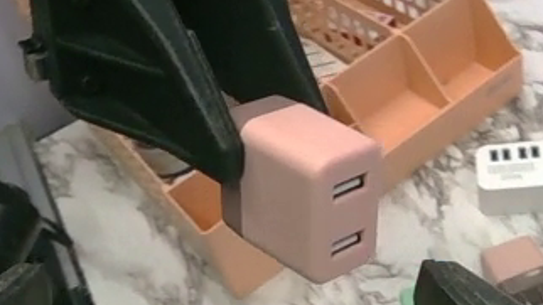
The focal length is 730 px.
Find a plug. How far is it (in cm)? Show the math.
Pixel: (306, 196)
Opposite edges: (292, 269), (313, 110)
Apparent size = √((313 - 292)² + (269 - 110)²) = 160 px
Physical size ≈ 4.5 cm
Depth = focal length × physical size / apparent size = 730 × 4.5 / 160 = 20.5 cm
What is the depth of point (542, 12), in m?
0.731
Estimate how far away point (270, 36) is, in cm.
22.7
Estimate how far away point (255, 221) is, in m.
0.208
